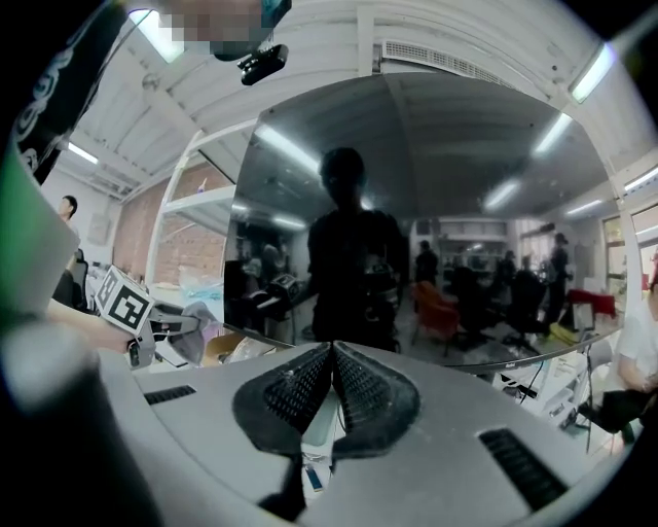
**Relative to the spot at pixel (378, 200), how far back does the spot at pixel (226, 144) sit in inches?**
15.5 inches

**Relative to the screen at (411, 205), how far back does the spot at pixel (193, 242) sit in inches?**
38.6 inches

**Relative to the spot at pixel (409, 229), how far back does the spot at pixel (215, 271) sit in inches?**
35.2 inches

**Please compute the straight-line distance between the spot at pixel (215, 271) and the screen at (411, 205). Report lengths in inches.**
56.1 inches

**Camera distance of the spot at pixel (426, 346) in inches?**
7.9 inches

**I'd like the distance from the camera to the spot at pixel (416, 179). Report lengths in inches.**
8.6 inches

